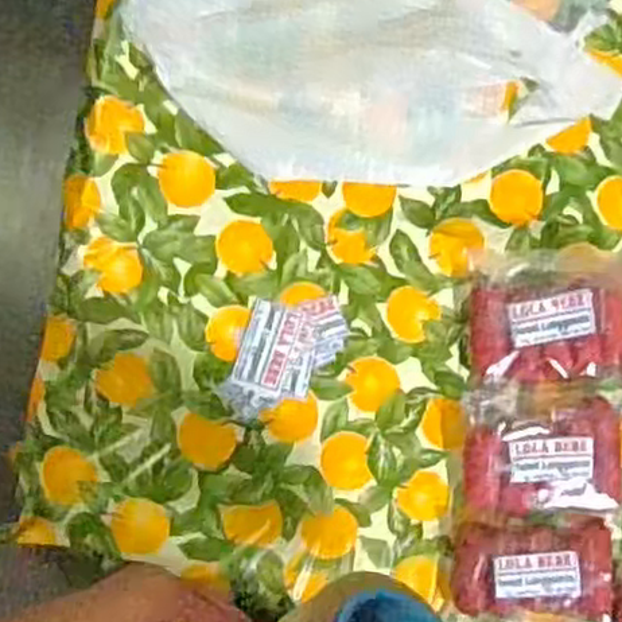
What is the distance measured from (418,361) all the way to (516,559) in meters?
0.178

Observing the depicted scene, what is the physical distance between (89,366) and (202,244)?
0.133m

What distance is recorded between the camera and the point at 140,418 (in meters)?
0.743

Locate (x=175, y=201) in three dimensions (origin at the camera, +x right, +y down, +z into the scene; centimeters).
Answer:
(-10.9, -8.8, 75.6)

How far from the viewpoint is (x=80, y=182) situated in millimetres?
752

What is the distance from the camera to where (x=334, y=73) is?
77.0 centimetres

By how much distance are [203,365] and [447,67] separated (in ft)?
1.030

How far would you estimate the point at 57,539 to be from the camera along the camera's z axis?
2.401 feet

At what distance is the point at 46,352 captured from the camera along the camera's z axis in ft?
2.474

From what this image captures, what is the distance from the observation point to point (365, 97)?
2.535 feet

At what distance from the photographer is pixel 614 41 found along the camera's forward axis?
800 mm

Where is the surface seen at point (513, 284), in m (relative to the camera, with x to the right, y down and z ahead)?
(0.163, -0.021, 0.753)

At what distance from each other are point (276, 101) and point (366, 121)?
75mm

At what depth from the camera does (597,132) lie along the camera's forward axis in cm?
79.9

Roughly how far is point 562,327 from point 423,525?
19.7 cm

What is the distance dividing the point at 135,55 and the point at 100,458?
32.0cm

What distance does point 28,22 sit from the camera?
57.45 inches

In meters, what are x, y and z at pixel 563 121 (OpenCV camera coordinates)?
(0.212, -0.158, 0.794)
